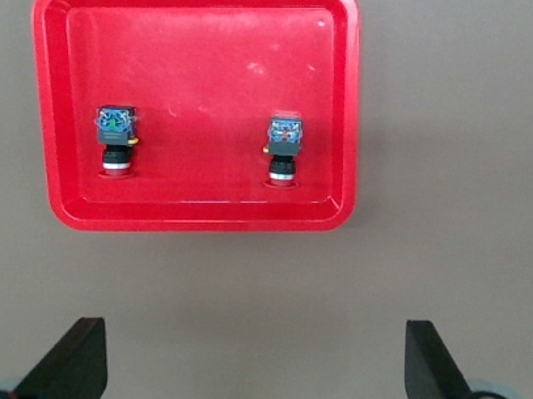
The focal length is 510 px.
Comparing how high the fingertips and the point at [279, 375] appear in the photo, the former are higher.
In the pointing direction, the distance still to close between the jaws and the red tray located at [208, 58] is 39.1 centimetres.
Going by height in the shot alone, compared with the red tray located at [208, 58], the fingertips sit lower.
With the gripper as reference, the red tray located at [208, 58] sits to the left.
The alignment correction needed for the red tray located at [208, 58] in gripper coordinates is 7.7 centimetres to the left and 11.5 centimetres up.
